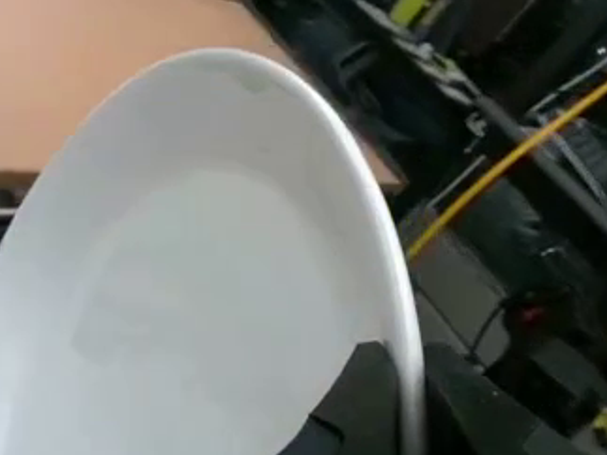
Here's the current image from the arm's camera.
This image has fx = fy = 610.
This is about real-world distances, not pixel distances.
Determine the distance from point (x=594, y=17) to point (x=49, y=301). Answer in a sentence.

Between point (x=594, y=17) and point (x=49, y=301), the distance is 101.7 cm.

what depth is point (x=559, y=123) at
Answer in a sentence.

The estimated depth of point (x=559, y=123) from the camera is 89.0 cm.

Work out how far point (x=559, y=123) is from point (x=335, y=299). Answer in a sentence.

The distance separating point (x=559, y=123) and point (x=335, y=299) is roughly 86.2 cm.

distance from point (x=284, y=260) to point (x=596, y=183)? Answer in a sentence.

The real-world distance between point (x=284, y=260) and point (x=596, y=183) is approximately 89.9 cm.

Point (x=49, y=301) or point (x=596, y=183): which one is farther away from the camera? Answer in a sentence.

Measured from the camera, the farther of point (x=49, y=301) and point (x=596, y=183) is point (x=596, y=183).

